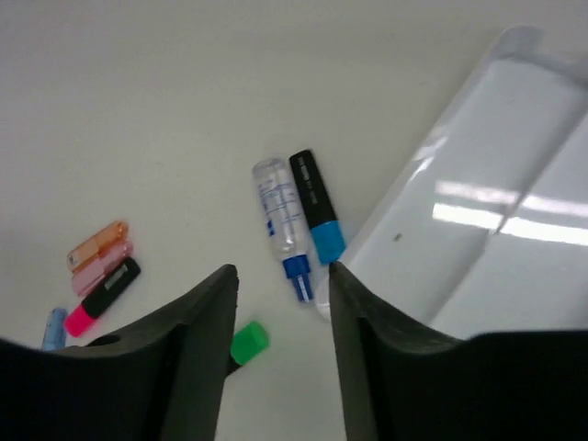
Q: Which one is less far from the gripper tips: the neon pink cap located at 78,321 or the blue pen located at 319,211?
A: The blue pen.
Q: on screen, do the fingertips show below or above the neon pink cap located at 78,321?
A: Above.
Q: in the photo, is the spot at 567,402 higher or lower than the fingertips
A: Lower.
